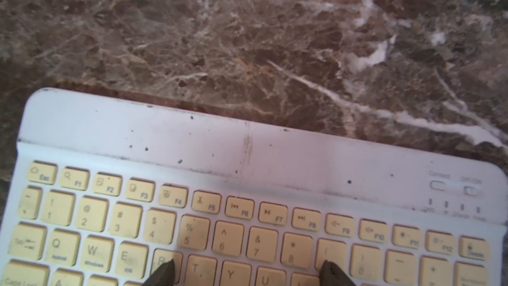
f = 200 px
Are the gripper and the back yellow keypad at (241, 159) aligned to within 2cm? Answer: no
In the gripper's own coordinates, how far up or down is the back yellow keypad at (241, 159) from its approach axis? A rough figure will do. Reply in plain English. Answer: Move 4cm up.
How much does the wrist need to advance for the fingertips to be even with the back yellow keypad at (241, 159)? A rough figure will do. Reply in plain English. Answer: Around 3cm forward.
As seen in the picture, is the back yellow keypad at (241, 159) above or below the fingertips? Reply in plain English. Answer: The back yellow keypad at (241, 159) appears above the fingertips in the picture.
